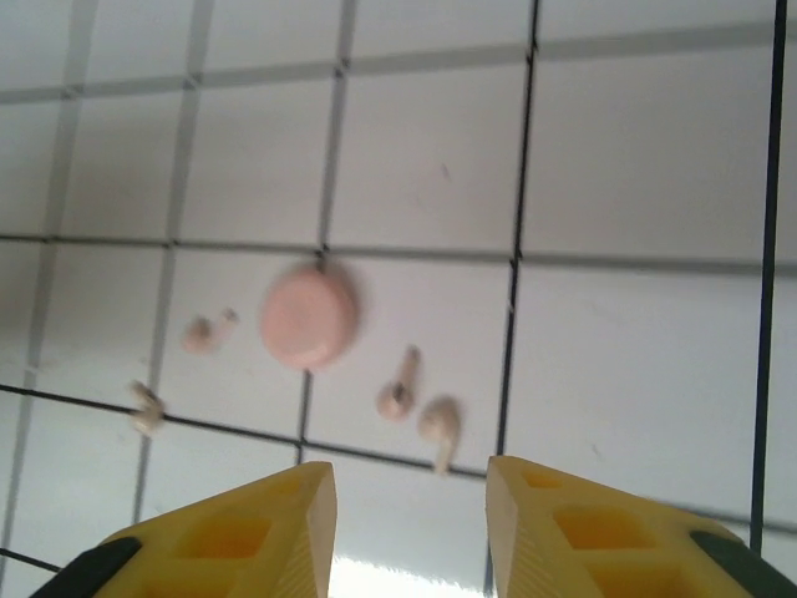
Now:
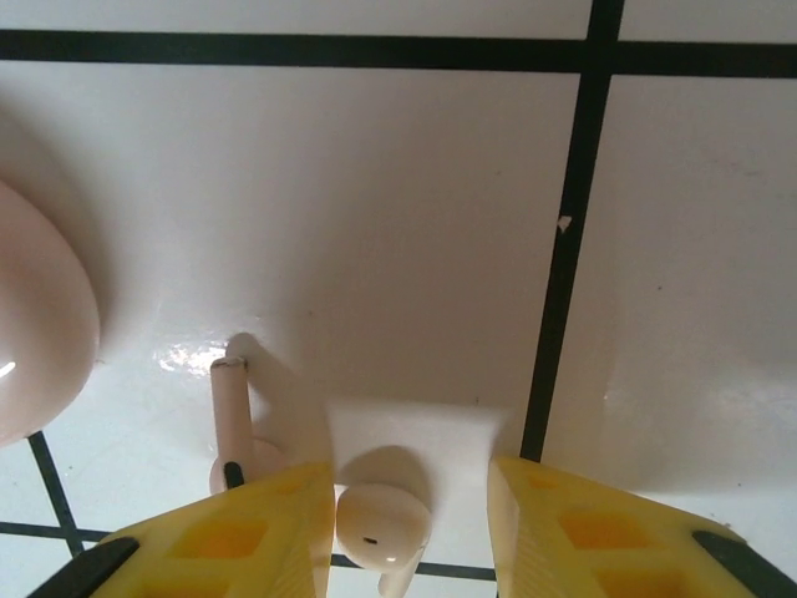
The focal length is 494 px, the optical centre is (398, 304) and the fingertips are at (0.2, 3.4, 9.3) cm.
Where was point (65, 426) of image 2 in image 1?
[323, 377]
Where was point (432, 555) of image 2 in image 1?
[460, 456]
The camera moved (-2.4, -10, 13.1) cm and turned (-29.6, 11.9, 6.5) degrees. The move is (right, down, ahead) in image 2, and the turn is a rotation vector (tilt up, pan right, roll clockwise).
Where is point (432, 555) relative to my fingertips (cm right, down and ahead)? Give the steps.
Same point in image 1: (460, 456)
Lens distortion: small
Without the rotation = (460, 456) rotated by (29.6, -11.9, -6.5) degrees = (356, 192)
Disparity in y = 192 − 555 = -363 px
Pixels from centre = 192 − 304 = -112 px
Depth = (focal length × move down − pixels from centre × move ahead) / disparity = (494 × (-10) − (-112) × 13.1) / (-363) = (-4940 − (-1467.2)) / (-363) = -3472.8 / (-363) = 9.6 cm
Right of the camera = (x − centre x) × depth / focal length = (432 − 398) × 9.6 / 494 = 0.7 cm
Down from the camera = (y − centre y) × depth / focal length = (555 − 304) × 9.6 / 494 = 4.9 cm
From the fingertips = (right, down, depth) − fingertips = (0.7, 4.9, 9.6) − (0.2, 3.4, 9.3) = (0.5, 1.5, 0.3) cm
Would the fingertips close on that exact spot? maybe
